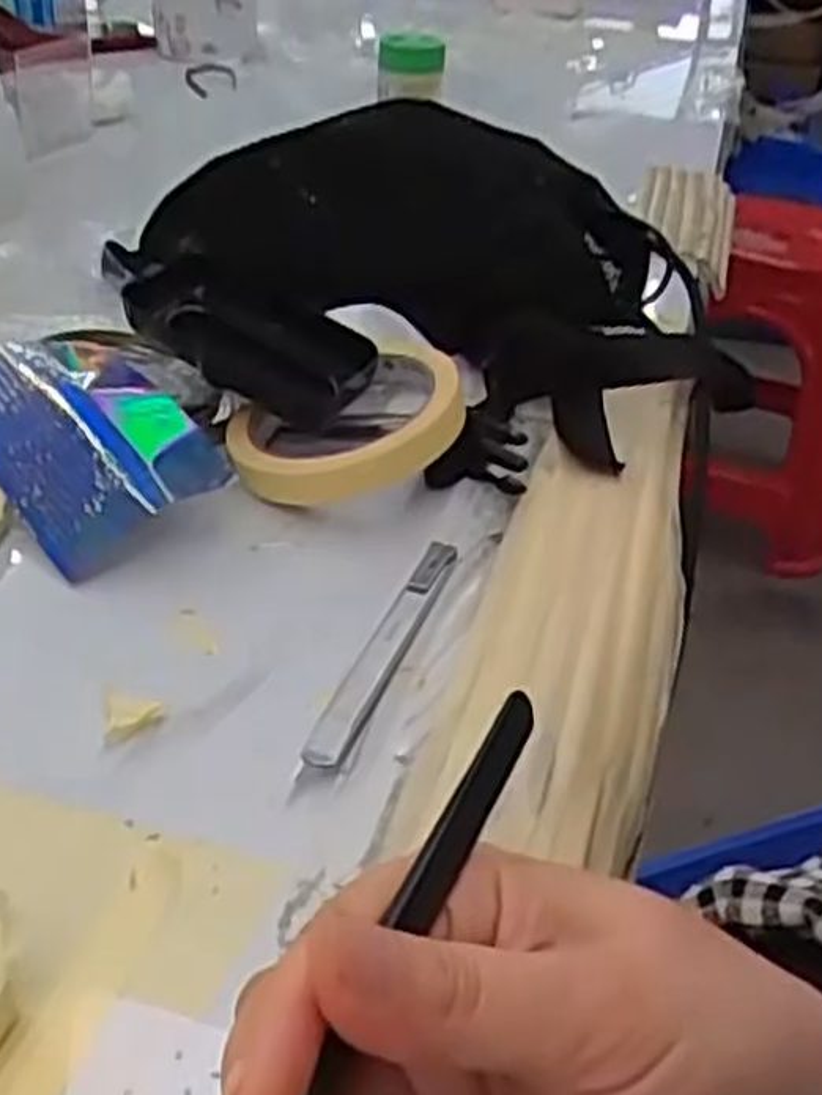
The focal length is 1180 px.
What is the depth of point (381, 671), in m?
0.390
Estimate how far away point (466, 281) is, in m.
0.524
